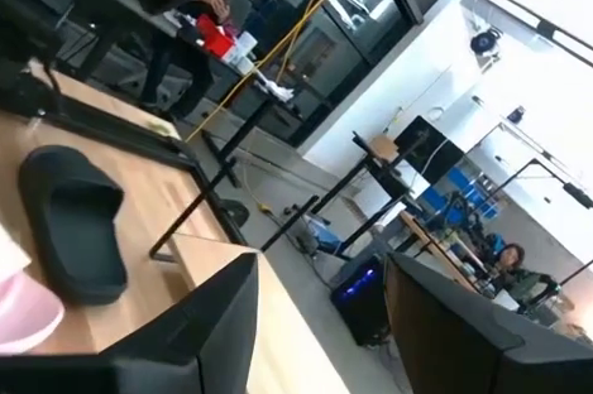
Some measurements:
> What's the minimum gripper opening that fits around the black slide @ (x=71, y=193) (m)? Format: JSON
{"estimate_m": 0.096}
